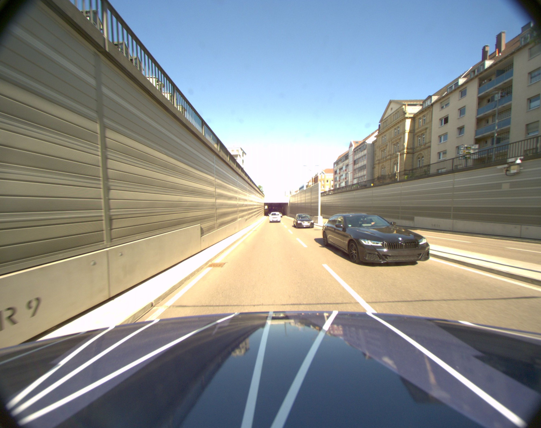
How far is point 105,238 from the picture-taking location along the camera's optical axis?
3.14 meters

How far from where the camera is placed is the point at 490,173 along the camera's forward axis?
40.3ft

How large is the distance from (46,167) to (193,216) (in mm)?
4276

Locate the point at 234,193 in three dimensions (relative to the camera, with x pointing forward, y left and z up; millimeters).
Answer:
(13718, 2659, 1644)

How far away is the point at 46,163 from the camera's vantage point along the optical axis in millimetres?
2343

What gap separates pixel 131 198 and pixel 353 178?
6746cm

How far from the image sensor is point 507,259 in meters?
6.46

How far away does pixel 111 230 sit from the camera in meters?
3.26

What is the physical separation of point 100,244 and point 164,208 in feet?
6.30

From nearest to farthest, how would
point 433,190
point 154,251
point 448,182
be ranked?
1. point 154,251
2. point 448,182
3. point 433,190

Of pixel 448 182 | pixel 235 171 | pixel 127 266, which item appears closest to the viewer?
pixel 127 266

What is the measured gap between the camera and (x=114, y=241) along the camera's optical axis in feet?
10.8

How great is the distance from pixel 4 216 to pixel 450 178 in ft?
70.9

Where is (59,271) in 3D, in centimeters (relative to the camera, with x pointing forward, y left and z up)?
(245, 274, -71)

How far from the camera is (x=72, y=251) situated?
2.62 meters

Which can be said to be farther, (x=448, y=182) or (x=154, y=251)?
(x=448, y=182)

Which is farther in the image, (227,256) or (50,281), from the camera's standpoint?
(227,256)

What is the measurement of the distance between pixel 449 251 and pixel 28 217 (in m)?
11.4

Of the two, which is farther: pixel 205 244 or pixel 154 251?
pixel 205 244

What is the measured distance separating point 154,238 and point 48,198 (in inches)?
87.2

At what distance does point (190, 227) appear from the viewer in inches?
247

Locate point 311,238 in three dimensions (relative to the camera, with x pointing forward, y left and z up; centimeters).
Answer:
(1204, -255, -139)

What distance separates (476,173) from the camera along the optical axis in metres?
13.1
